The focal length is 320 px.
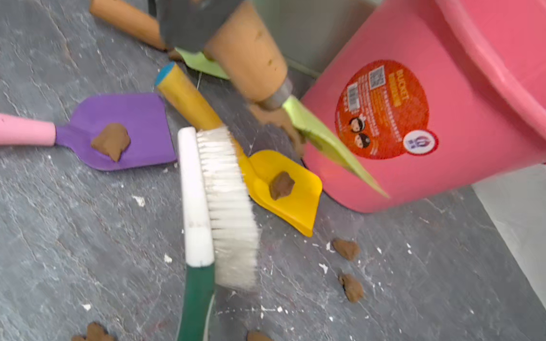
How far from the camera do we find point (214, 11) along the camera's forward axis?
0.362 feet

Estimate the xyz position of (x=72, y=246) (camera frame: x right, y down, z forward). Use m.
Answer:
(-0.146, 0.052, 0.207)

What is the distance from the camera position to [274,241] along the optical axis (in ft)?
1.068

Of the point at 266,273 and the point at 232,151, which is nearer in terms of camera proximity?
the point at 232,151

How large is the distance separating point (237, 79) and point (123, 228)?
0.162 metres

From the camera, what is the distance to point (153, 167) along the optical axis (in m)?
0.277

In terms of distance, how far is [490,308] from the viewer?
49.3cm

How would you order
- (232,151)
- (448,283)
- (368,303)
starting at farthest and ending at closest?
(448,283)
(368,303)
(232,151)

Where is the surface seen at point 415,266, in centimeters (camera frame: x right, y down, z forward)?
(16.3, 11.1, 43.8)

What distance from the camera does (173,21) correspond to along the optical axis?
10.9 centimetres

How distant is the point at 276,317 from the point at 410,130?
0.185 m

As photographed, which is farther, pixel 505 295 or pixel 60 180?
pixel 505 295

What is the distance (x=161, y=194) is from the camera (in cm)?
27.0

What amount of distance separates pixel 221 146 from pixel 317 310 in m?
0.231

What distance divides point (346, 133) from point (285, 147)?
7.3cm

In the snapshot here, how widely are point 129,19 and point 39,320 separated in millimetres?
257

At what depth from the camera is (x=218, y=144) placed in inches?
5.78

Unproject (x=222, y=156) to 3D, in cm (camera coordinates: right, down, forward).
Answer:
(-2.3, -0.6, 14.2)

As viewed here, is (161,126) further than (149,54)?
No

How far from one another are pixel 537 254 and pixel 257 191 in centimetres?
49.1

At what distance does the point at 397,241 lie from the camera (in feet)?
1.438

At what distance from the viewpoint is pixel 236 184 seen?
5.22 inches

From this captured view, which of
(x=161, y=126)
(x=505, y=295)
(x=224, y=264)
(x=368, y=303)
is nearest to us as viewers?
(x=224, y=264)
